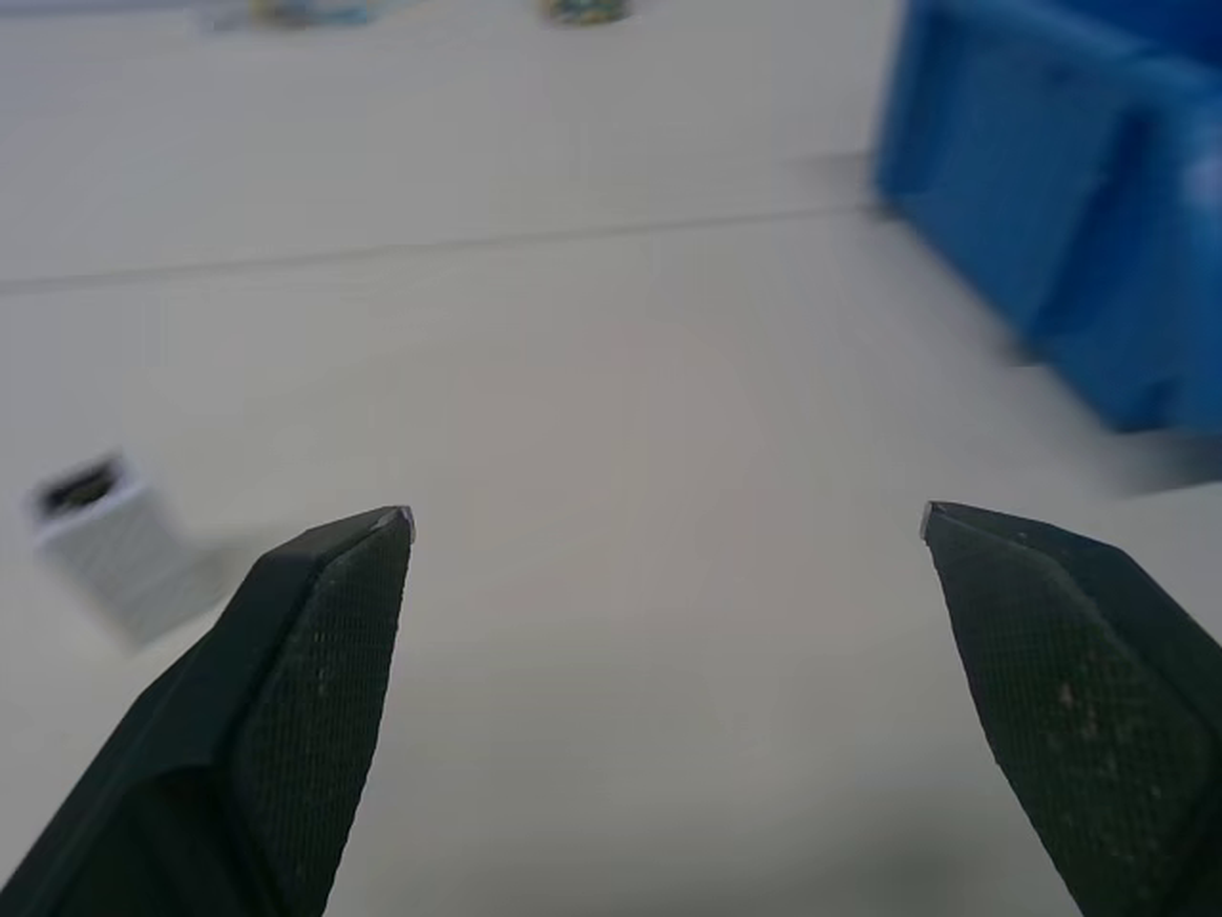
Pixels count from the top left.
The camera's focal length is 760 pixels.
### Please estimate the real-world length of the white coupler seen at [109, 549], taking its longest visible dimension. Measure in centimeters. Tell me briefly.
I'd guess 3.9 cm.

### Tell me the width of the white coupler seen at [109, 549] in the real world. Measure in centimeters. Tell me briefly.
Around 2.1 cm, I'd say.

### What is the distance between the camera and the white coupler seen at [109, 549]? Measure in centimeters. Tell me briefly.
That's 14.2 cm.

